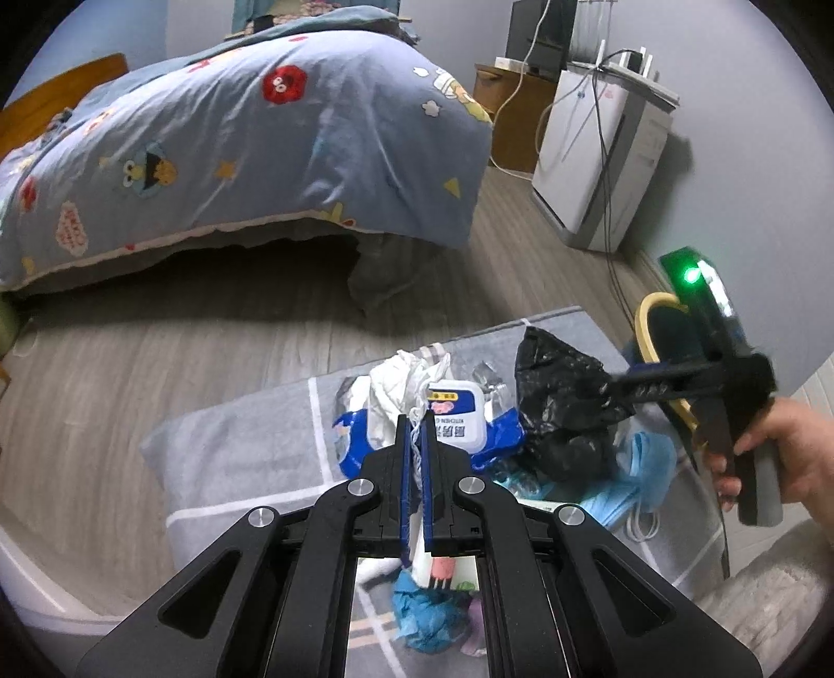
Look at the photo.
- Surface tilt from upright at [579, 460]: 64°
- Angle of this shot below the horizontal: 52°
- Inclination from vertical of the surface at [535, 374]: 66°
